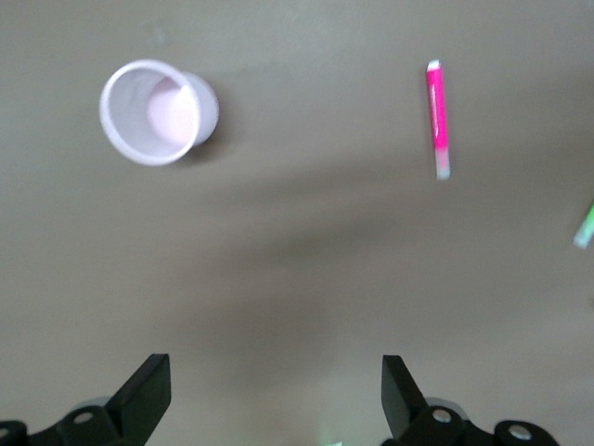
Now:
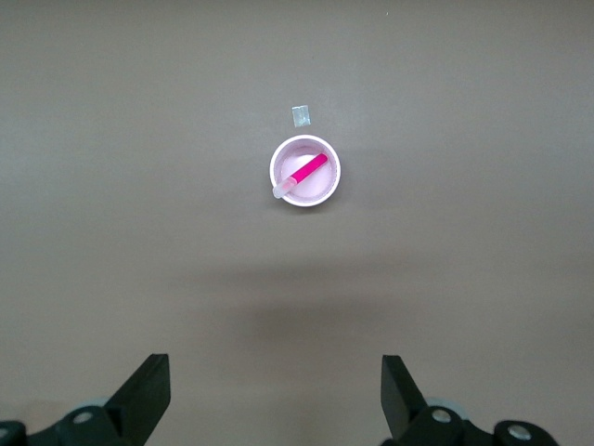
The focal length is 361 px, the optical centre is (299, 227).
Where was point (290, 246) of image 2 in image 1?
[188, 206]
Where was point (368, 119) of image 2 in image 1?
[249, 22]
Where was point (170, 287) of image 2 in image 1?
[62, 273]
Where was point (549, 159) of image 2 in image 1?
[504, 42]
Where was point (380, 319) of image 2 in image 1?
[311, 274]
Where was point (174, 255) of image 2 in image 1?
[53, 238]
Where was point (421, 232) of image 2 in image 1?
[345, 166]
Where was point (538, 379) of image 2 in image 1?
[501, 312]
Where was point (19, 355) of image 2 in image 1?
out of view
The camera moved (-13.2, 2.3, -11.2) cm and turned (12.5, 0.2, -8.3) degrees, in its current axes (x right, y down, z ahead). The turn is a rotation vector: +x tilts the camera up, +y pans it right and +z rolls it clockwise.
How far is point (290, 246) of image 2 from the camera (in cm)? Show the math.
In image 1: (188, 206)
Lens distortion: small
Without the rotation = (188, 206) rotated by (-12.5, -0.2, 8.3) degrees = (184, 269)
Disparity in x = 184 - 290 = -106 px
Pixels from centre = 184 - 299 = -115 px
Depth = (focal length · move right - pixels from centre · move ahead) / disparity = (361 · (-13.2) - (-115) · (-11.2)) / (-106) = (-4765.2 - 1288) / (-106) = -6053.2 / (-106) = 57.1 cm
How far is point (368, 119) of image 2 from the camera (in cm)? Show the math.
In image 1: (249, 22)
Lens distortion: small
Without the rotation = (249, 22) rotated by (-12.5, -0.2, 8.3) degrees = (274, 111)
Disparity in x = 274 - 368 = -94 px
Pixels from centre = 274 - 299 = -25 px
Depth = (focal length · move right - pixels from centre · move ahead) / disparity = (361 · (-13.2) - (-25) · (-11.2)) / (-94) = (-4765.2 - 280) / (-94) = -5045.2 / (-94) = 53.7 cm
